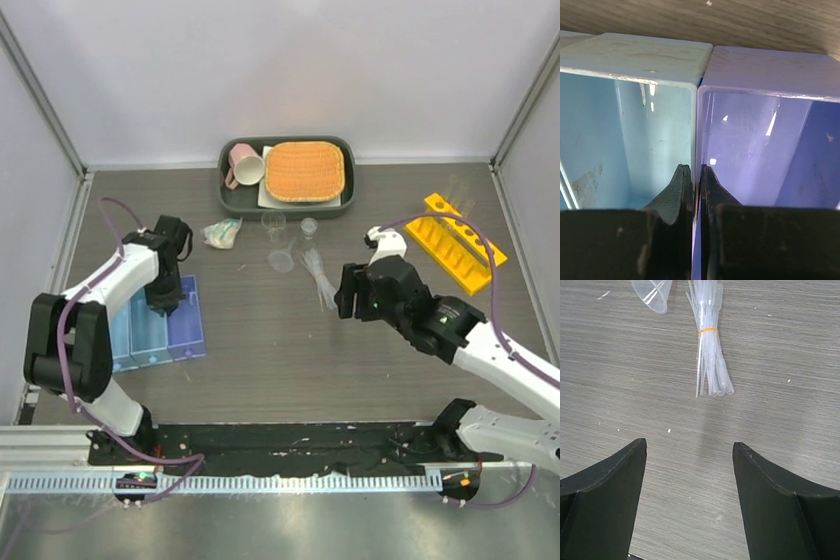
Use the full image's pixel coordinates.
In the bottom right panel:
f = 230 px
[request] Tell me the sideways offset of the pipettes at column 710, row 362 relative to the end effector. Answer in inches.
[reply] 1 in to the right, approximately.
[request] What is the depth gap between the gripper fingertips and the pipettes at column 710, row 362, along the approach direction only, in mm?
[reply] The pipettes at column 710, row 362 is 157 mm ahead.
